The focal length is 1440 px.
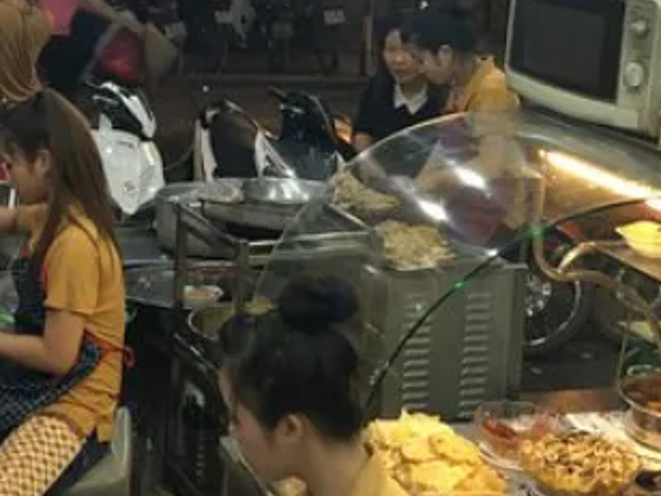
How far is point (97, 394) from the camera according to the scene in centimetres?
409

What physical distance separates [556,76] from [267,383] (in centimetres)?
148

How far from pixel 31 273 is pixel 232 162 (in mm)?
3835

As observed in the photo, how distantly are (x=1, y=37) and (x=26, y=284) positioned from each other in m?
4.95

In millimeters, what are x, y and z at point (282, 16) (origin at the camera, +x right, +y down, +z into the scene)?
(-614, -2962, 18327)

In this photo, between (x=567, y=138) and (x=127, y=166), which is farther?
(x=127, y=166)

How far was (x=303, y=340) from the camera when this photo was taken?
2.60 metres

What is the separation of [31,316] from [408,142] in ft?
3.86

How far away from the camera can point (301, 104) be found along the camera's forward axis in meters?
8.06

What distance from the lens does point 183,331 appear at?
18.2 ft

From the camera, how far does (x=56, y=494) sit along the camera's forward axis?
4097 millimetres

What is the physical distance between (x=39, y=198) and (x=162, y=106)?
37.4ft

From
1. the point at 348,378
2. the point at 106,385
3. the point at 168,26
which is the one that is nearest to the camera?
the point at 348,378

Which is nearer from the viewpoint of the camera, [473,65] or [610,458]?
[610,458]

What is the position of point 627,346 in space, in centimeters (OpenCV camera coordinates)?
(105, 35, 529)

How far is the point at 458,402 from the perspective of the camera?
15.5 ft

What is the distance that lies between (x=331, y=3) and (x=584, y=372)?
11.4m

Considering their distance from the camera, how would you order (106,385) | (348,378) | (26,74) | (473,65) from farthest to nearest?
(26,74)
(473,65)
(106,385)
(348,378)

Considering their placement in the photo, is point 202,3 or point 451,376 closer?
point 451,376

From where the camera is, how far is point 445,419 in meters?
4.66

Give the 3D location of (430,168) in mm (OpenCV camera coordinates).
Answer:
(265, -214, 3889)

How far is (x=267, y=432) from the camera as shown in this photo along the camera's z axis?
2.66 m

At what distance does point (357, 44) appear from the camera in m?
20.1
